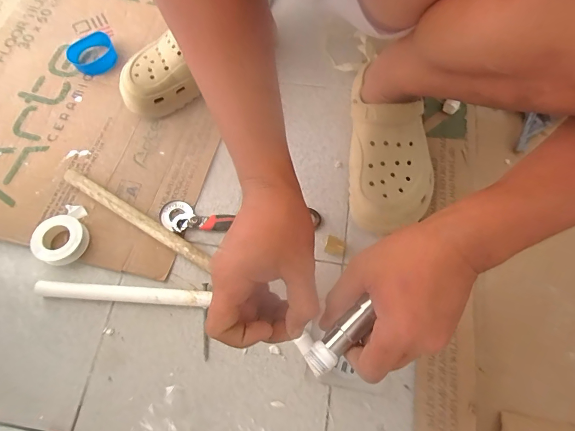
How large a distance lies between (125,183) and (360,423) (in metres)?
0.46

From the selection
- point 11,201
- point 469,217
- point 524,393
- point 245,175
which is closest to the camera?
point 469,217

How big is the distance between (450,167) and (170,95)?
445 mm

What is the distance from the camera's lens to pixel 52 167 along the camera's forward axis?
52.7 cm

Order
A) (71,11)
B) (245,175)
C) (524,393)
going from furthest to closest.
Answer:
(71,11) > (524,393) > (245,175)

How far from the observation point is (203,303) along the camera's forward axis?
444 mm

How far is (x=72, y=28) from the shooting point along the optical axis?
62.0cm

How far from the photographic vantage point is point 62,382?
43.0cm

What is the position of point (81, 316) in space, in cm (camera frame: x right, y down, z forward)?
(-27.5, 13.5, 46.1)

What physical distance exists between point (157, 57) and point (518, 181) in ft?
1.72

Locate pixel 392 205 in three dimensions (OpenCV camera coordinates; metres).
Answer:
(0.138, -0.013, 0.453)

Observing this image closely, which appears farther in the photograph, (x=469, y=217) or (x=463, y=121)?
(x=463, y=121)

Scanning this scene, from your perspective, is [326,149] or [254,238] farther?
[326,149]

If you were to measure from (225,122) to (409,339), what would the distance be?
0.21 m

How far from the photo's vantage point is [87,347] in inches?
17.44

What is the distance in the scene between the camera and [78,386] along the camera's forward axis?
16.88 inches

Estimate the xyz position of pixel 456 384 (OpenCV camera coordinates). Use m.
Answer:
(0.199, 0.199, 0.405)

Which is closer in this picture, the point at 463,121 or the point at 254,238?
the point at 254,238

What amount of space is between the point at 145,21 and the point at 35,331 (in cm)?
54.1

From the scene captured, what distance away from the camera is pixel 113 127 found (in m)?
0.56

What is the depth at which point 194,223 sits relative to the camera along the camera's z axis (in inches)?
19.35

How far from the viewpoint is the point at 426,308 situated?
23.5cm

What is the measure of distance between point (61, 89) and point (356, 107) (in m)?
0.49
